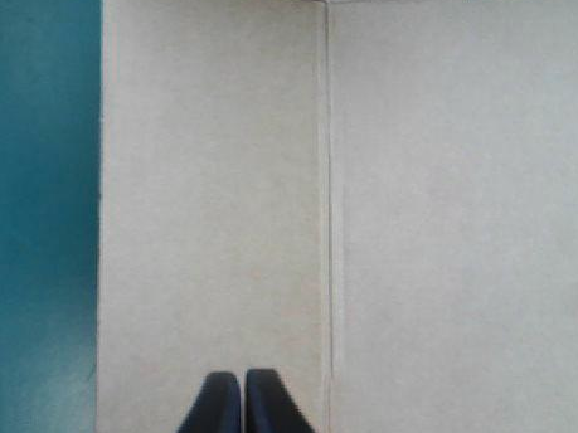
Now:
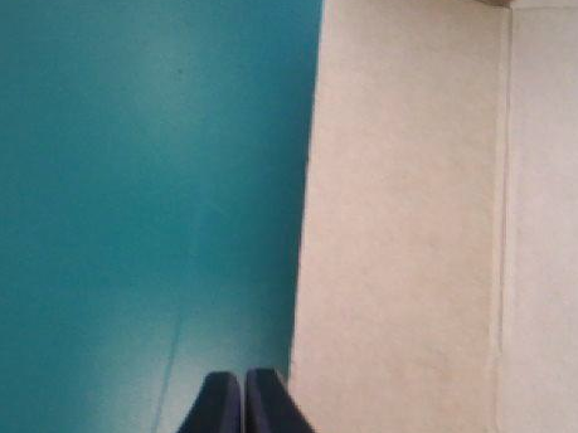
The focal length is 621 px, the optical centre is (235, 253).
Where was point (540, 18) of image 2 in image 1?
[358, 13]
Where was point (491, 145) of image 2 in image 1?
[313, 157]
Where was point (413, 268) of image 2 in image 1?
[234, 304]
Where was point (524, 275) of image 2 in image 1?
[353, 296]
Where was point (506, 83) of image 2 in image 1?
[326, 87]
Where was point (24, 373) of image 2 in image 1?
out of view
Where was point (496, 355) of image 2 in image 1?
[330, 384]
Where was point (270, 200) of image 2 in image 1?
[85, 226]
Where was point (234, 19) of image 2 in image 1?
[29, 14]
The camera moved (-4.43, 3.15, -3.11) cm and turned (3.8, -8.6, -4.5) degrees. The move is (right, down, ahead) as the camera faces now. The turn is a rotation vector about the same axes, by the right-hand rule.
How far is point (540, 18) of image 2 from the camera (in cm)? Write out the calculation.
In image 1: (358, 13)
Lens distortion: small
Without the rotation = (358, 13) rotated by (-3.8, 8.6, 4.5) degrees = (472, 64)
Parallax in x = 472 − 540 = -68 px
Pixels from centre = 472 − 235 = 237 px
Depth = (focal length × move right − pixels from centre × move ahead) ÷ parallax = (621 × (-4.43) − 237 × (-3.11)) ÷ (-68) = (-2751.03 − (-737.07)) ÷ (-68) = -2013.96 ÷ (-68) = 29.6 cm
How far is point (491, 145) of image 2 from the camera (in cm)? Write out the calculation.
In image 1: (313, 157)
Lens distortion: small
Without the rotation = (313, 157) rotated by (-3.8, 8.6, 4.5) degrees = (415, 207)
Parallax in x = 415 − 491 = -76 px
Pixels from centre = 415 − 235 = 180 px
Depth = (focal length × move right − pixels from centre × move ahead) ÷ parallax = (621 × (-4.43) − 180 × (-3.11)) ÷ (-76) = (-2751.03 − (-559.8)) ÷ (-76) = -2191.23 ÷ (-76) = 28.8 cm
